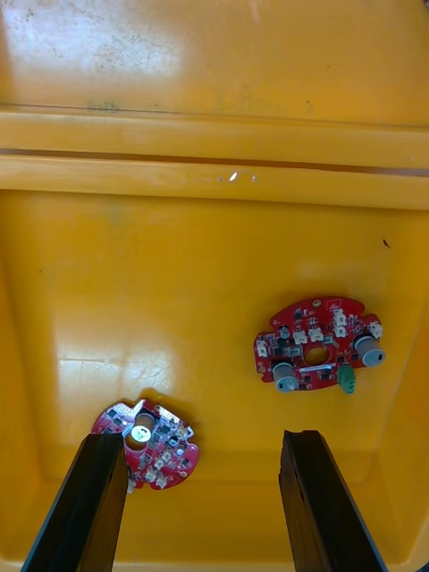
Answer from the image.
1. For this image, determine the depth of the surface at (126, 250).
23.5 cm
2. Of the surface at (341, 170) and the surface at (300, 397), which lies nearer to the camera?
the surface at (341, 170)
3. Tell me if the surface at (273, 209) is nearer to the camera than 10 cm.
no
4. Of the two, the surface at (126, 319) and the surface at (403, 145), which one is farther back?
the surface at (126, 319)
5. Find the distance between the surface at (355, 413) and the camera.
29.5 cm
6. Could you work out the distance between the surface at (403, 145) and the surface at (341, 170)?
2.8 cm
